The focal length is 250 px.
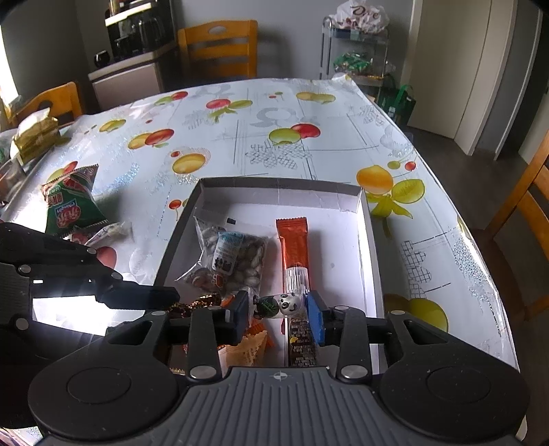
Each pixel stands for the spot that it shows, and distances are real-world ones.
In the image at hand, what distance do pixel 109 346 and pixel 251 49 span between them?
4.700 ft

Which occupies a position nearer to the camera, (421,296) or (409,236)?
(421,296)

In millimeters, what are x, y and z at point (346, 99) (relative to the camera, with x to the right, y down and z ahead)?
(146, -301, 496)

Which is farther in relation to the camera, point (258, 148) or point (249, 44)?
point (249, 44)

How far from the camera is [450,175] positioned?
1.551m

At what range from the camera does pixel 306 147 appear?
1.270ft

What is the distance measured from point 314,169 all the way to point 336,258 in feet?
0.487

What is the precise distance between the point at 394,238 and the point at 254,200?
6.74 inches

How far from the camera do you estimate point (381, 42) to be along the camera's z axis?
37.31 inches

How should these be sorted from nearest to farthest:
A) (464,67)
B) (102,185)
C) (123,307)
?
(123,307) → (102,185) → (464,67)

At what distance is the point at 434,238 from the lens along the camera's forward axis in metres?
0.257

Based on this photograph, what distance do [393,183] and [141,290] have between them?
1.056 ft

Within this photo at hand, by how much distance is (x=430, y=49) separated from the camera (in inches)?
49.86

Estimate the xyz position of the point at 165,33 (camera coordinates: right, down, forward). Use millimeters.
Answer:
(-604, -1058, 923)

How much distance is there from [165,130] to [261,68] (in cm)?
113.1

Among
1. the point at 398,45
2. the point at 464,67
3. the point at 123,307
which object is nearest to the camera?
the point at 123,307

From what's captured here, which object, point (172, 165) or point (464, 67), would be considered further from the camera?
point (464, 67)

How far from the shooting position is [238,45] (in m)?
1.059

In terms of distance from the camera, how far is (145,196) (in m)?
0.328

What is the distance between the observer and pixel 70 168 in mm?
399

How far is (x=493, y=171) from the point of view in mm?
1646

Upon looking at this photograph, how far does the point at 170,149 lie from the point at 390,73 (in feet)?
4.774

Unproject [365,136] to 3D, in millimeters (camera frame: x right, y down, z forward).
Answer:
(146, -171, 402)
